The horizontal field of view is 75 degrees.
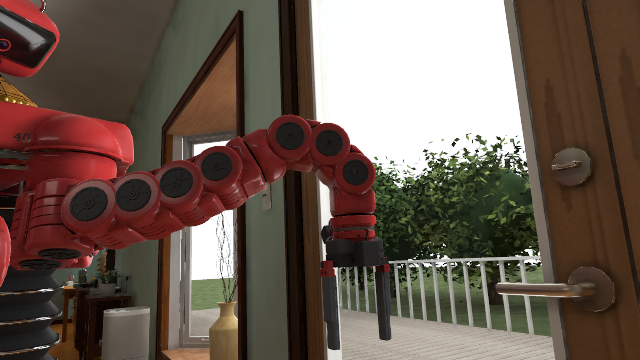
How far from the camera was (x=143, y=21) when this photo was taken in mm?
3455

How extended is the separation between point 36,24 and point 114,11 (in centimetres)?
298.8

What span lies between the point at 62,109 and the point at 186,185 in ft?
18.588

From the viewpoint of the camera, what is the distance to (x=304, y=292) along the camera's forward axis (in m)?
1.254

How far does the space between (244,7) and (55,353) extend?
5.432 meters

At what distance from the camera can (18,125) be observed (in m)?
0.714

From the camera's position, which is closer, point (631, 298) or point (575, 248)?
point (631, 298)

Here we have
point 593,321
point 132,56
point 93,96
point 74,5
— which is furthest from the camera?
point 93,96

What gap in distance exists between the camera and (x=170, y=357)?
2.773 meters

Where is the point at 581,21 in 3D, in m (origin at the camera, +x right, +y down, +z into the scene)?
(0.380, -0.230, 0.604)

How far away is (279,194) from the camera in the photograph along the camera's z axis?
1.443m

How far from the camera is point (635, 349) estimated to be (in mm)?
523

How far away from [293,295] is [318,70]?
69.7 centimetres

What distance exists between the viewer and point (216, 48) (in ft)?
7.096

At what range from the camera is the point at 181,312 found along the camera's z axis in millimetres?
3118

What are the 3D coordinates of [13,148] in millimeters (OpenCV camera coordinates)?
(-519, -53, 704)

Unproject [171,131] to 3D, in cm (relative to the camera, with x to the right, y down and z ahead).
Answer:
(-116.5, -38.0, 326.0)

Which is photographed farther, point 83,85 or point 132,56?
point 83,85

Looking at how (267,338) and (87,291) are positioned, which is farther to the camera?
(87,291)

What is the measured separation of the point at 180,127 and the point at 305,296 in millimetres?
2304

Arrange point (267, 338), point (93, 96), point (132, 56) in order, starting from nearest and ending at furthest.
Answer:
point (267, 338) → point (132, 56) → point (93, 96)

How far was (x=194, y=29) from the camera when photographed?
2695 mm

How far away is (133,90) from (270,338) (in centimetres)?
419.1
